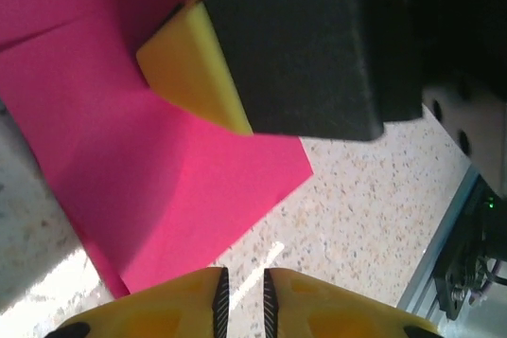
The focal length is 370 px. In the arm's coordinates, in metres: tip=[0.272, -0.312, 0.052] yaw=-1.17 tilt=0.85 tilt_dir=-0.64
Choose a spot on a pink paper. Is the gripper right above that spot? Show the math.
Pink paper: at (160, 187)
Where the gripper would land: (157, 243)
Offset right in the picture ≈ 0.001 m
Offset up in the picture ≈ 0.019 m
Picture right, in the arm's axes = (cos(yaw), sin(yaw)) = (cos(-1.17), sin(-1.17)) = (0.390, -0.921)
Picture up, in the arm's axes = (-sin(yaw), cos(yaw)) = (0.921, 0.390)
Move = offset right × picture right + offset up × picture up = 0.001 × (0.390, -0.921) + 0.019 × (0.921, 0.390) = (0.018, 0.006) m
New position = tip + move = (0.272, -0.312) + (0.018, 0.006) = (0.290, -0.306) m
Distance to move = √(0.018² + 0.006²) = 0.019 m
Lined up (within 0.02 m)? 0.019 < 0.02, so yes
